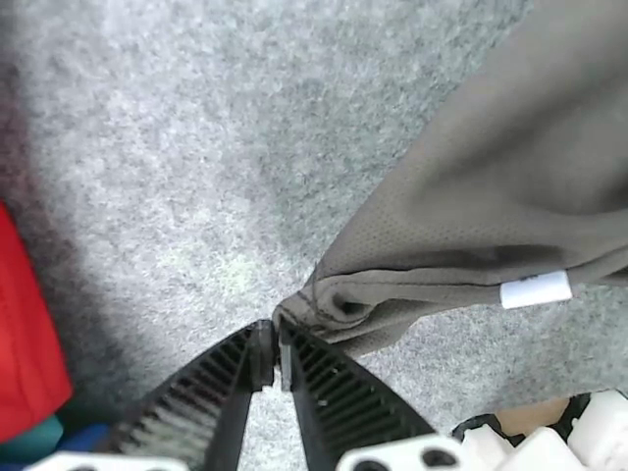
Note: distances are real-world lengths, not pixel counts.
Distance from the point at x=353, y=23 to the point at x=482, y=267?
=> About 84 mm.
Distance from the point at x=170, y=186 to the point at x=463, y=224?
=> About 91 mm.
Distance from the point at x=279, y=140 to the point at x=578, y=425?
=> About 168 mm.
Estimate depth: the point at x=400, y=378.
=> About 168 mm.
